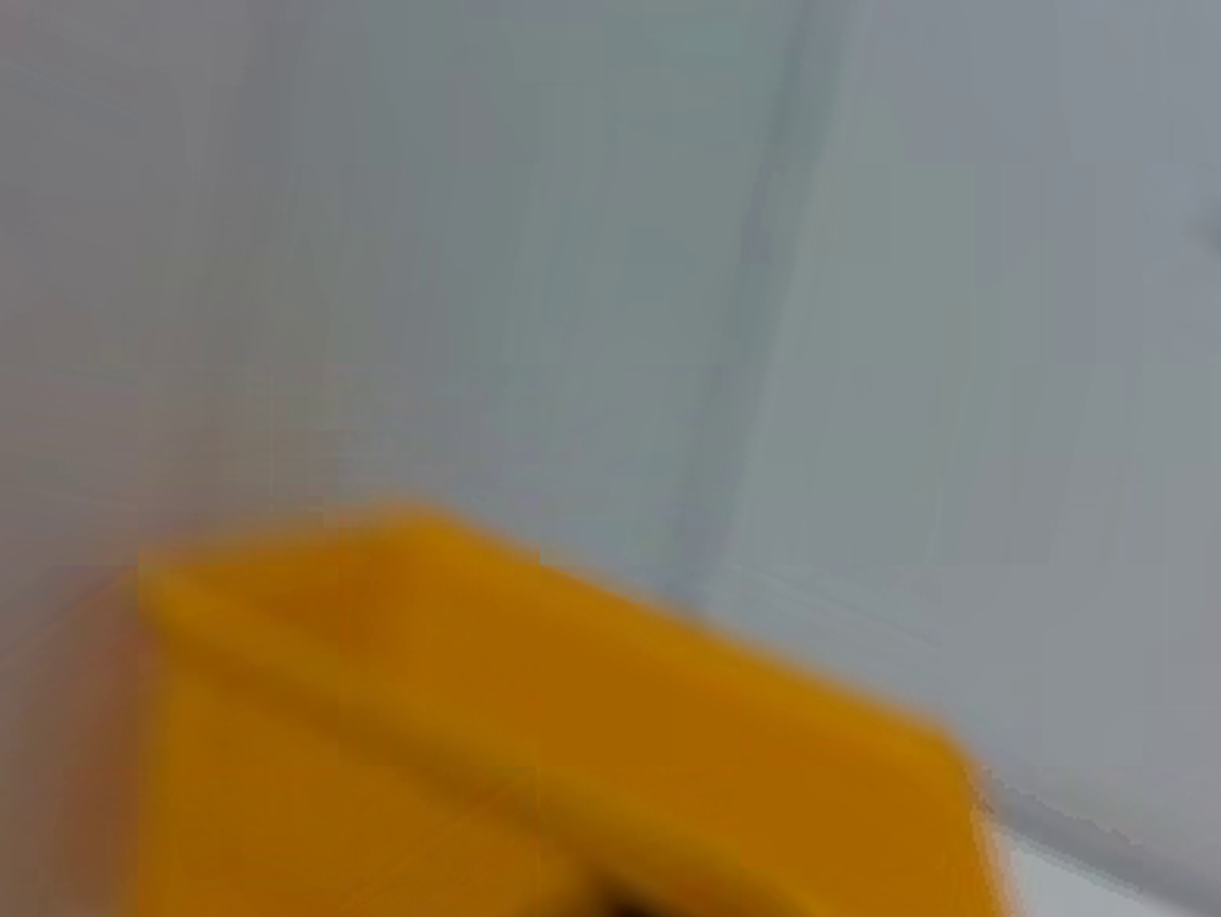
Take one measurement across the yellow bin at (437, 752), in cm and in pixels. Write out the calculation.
Physical size ≈ 22.0 cm
Opposite edges: (145, 789), (971, 789)
Size in the image = 971 − 145 = 826 px
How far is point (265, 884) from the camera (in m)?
0.478
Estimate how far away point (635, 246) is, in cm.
72.7
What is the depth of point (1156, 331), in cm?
79.5
